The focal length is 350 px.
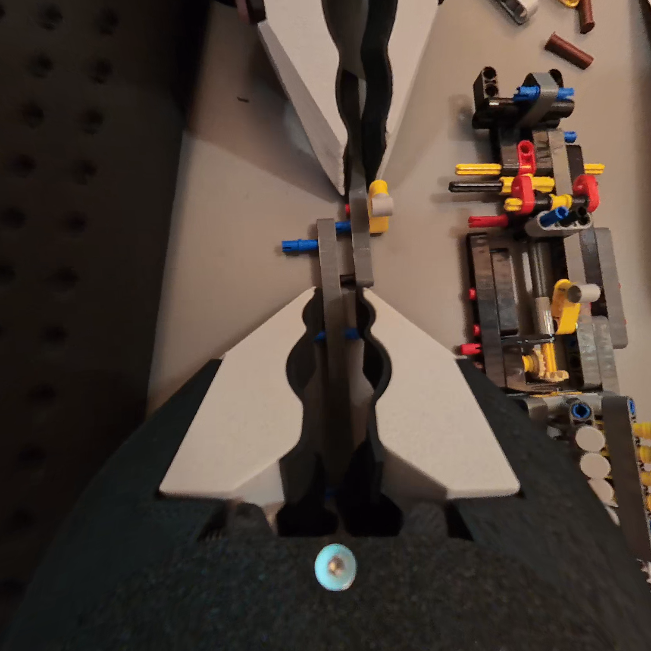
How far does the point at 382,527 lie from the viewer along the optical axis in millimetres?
142

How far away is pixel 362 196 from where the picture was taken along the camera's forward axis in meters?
0.153

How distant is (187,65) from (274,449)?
17.8 cm

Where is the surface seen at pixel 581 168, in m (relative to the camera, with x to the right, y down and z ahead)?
(0.117, -0.071, 0.152)

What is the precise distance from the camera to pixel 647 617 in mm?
45

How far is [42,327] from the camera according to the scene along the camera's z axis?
13.4 centimetres

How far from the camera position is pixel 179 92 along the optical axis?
0.518 feet

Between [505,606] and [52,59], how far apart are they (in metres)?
0.221

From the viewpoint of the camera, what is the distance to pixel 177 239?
0.522ft

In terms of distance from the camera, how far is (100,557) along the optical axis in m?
0.056

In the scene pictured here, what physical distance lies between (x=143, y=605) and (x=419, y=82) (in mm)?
208

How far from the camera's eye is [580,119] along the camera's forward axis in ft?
0.534

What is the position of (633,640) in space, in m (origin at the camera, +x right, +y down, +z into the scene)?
(0.041, 0.041, 0.043)

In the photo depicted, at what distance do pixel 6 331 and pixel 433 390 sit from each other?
0.153 m

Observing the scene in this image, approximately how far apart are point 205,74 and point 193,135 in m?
0.031

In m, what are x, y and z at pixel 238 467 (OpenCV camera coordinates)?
(-0.016, 0.027, 0.068)

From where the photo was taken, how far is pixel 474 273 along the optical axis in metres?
0.149

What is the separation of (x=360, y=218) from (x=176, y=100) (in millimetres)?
96
